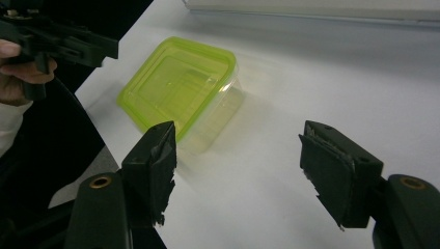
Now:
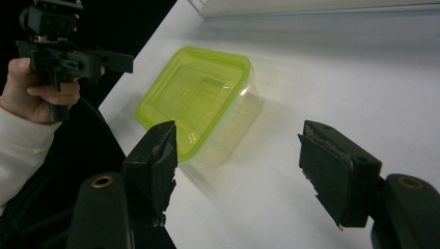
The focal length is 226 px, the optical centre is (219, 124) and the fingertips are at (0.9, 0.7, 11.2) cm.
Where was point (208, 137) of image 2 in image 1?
[191, 127]
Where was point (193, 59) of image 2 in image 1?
[179, 50]
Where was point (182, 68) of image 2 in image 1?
[167, 58]
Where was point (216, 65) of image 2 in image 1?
[202, 58]
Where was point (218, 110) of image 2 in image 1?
[202, 101]
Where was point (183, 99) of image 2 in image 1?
[167, 88]
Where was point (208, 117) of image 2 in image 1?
[191, 108]
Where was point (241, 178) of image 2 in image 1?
[221, 166]
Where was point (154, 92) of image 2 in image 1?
[138, 80]
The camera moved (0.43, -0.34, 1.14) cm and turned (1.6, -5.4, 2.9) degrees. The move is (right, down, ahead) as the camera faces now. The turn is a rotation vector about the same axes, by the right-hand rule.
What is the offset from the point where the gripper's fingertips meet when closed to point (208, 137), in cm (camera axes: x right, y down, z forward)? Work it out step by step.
In image 1: (191, 127)
Lens distortion: small
Corrected for the turn = (191, 127) rotated by (-1.6, 5.4, -2.9) degrees = (213, 134)
Disparity in x = 213 − 208 = 5 px, too small to triangulate
Depth by eye ≈ 18.1 cm
Right of the camera = (x − centre x) × depth ÷ focal length = (208 − 219) × 18.1 ÷ 226 = -0.9 cm
Down from the camera = (y − centre y) × depth ÷ focal length = (137 − 124) × 18.1 ÷ 226 = 1.0 cm
From the fingertips = (right, down, depth) − fingertips = (-0.9, 1.0, 18.1) − (0.9, 0.7, 11.2) = (-1.8, 0.3, 6.9) cm
Between the fingers? no
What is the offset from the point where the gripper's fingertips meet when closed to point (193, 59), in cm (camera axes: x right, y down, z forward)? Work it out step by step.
In image 1: (179, 50)
Lens distortion: small
Corrected for the turn = (179, 50) rotated by (-1.6, 5.4, -2.9) degrees = (197, 59)
Disparity in x = 197 − 193 = 4 px, too small to triangulate
Depth by eye ≈ 26.6 cm
Right of the camera = (x − centre x) × depth ÷ focal length = (193 − 219) × 26.6 ÷ 226 = -3.1 cm
Down from the camera = (y − centre y) × depth ÷ focal length = (59 − 124) × 26.6 ÷ 226 = -7.7 cm
From the fingertips = (right, down, depth) − fingertips = (-3.1, -7.7, 26.6) − (0.9, 0.7, 11.2) = (-4.0, -8.4, 15.4) cm
Between the fingers? no
